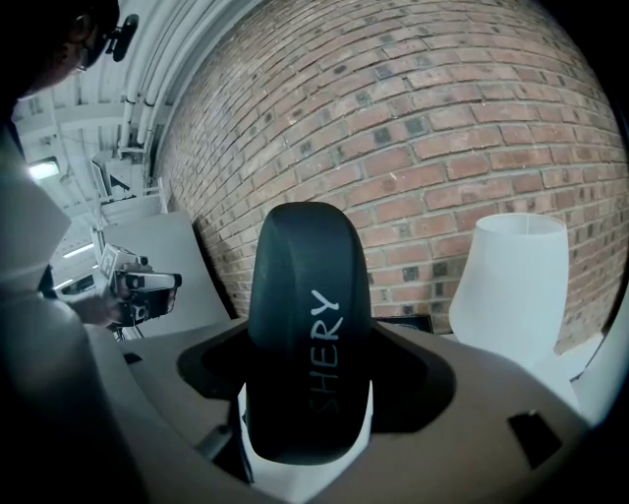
how much farther is the spot at x=188, y=270 compared to the spot at x=267, y=279
1. 0.60 m
2. 1.93 m
3. 1.08 m
Answer: 1. 0.60 m
Which is farther away in this picture, the spot at x=269, y=282 or the spot at x=188, y=167?
1. the spot at x=269, y=282
2. the spot at x=188, y=167
Answer: 2. the spot at x=188, y=167
Is the spot at x=196, y=227 less than 0.37 m out from the lens?
1. No
2. Yes
Answer: 1. No
I want to know how far the spot at x=278, y=247 is from the spot at x=196, y=227.
1. 5.03 m
2. 10.58 m
3. 2.39 m
4. 1.13 m
Answer: 4. 1.13 m
What is the depth value of the spot at x=331, y=275?
1. 0.27 m
2. 0.15 m
3. 0.04 m
4. 0.08 m
Answer: 4. 0.08 m
The spot at x=278, y=247: more than 0.2 m from the lens or not?
1. Yes
2. No
Answer: 2. No
The spot at x=188, y=270 and the spot at x=267, y=279: distance?
1. 0.92 m
2. 0.62 m
3. 1.36 m
Answer: 1. 0.92 m
